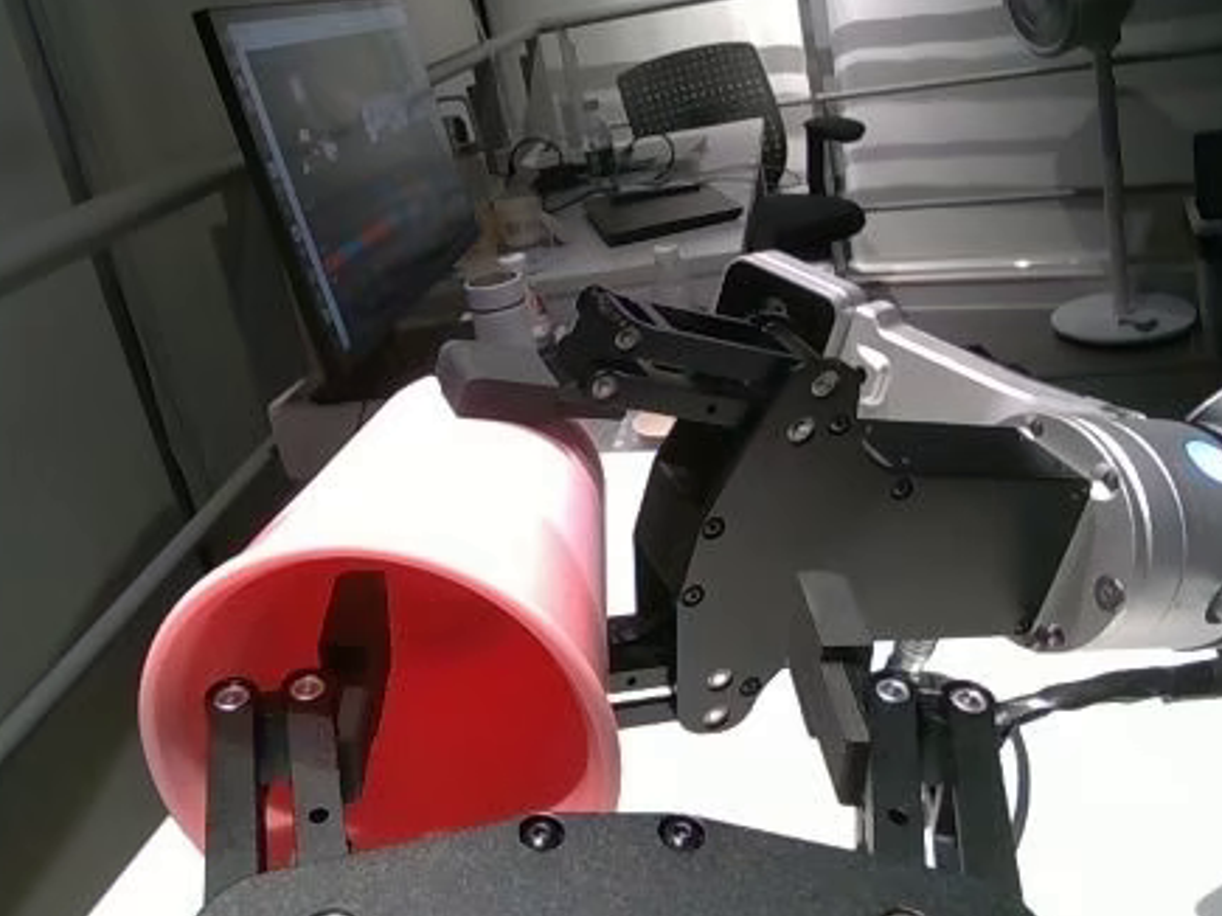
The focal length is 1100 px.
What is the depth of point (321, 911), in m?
0.10
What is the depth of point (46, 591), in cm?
121.1
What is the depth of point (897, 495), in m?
0.23
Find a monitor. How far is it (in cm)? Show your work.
Position in the image: (321, 82)
Edge pixels: (296, 7), (405, 309)
Size in pixels = sqrt((405 - 296)^2 + (309 - 7)^2) = 321 px
Actual size: about 35.7 cm
Depth = focal length * actual size / size in pixels = 1100 * 35.7 / 321 = 122.3 cm
